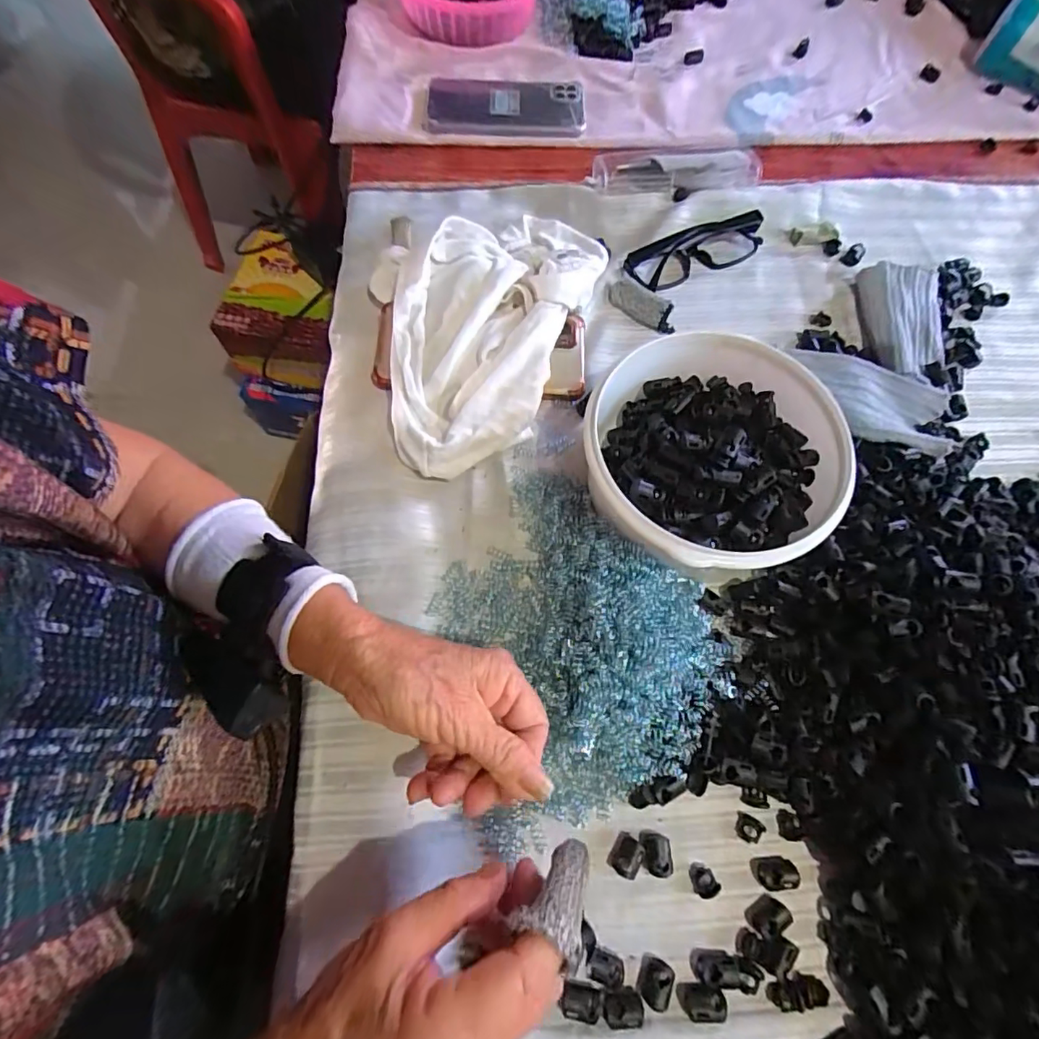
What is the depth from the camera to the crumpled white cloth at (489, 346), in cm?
41.8
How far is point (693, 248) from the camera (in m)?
0.452
